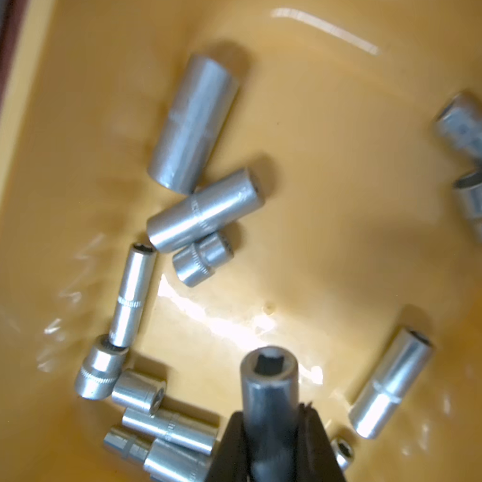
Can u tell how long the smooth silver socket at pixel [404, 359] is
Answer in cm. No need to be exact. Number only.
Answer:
5
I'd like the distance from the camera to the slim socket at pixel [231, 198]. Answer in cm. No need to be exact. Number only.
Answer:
12
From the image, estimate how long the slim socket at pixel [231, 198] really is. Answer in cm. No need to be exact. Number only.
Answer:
5
